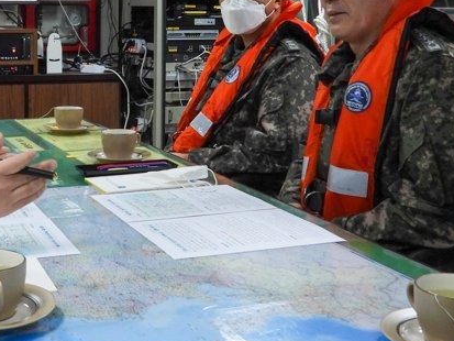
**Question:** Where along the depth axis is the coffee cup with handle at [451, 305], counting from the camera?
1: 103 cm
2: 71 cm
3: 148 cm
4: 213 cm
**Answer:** 1

